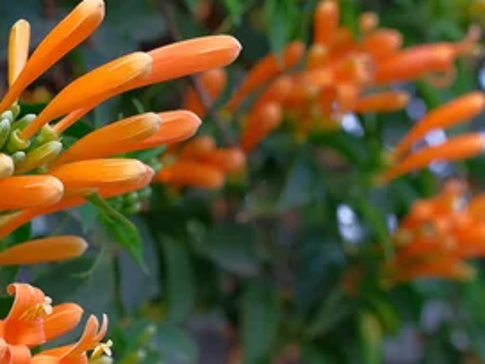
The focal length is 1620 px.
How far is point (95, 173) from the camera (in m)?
0.550
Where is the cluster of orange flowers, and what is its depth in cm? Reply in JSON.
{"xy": [13, 147], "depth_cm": 55.4}
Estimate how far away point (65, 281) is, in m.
0.679
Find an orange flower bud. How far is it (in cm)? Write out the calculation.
Location: (93, 88)
Edges: (22, 131), (150, 57)
Apparent size = √((150 − 22)² + (131 − 57)²) = 148 px
Actual size ≈ 5.0 cm
Depth = focal length × actual size / apparent size = 1620 × 5.0 / 148 = 54.7 cm
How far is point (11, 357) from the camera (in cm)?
52.1
